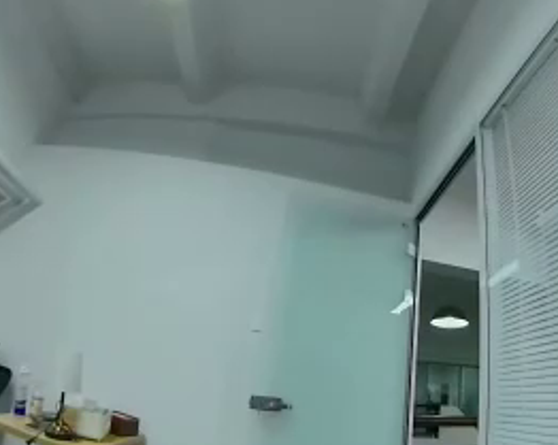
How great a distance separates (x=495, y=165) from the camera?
1197 mm

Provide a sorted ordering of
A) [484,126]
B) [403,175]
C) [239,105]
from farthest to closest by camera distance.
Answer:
[239,105] > [403,175] > [484,126]

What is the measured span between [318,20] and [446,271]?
7.174 ft

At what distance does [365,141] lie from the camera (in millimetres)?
2732

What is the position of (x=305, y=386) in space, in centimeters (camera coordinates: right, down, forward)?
(10.3, 93.6, 174.1)

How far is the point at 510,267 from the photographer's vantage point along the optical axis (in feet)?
2.891

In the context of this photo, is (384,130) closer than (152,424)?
No

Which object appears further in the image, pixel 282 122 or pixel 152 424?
pixel 282 122

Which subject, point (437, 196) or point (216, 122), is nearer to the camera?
point (437, 196)

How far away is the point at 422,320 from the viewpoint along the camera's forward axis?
195.2cm

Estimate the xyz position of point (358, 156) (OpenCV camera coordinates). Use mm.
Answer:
(619, -554, 2643)

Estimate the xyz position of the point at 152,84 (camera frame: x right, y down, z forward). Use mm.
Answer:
(-1200, -1263, 3134)

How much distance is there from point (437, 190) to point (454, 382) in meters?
1.336

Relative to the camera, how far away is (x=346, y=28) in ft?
7.896

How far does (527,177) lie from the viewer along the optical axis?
923mm

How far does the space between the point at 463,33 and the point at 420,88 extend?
64.2cm

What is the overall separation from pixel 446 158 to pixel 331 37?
1.427m

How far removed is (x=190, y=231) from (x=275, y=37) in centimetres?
163.1

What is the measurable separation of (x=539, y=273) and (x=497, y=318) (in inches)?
9.53

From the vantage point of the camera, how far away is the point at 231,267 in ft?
7.031

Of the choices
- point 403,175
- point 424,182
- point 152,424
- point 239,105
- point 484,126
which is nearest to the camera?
point 484,126

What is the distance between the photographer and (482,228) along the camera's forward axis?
3.747ft

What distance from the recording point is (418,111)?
9.275ft
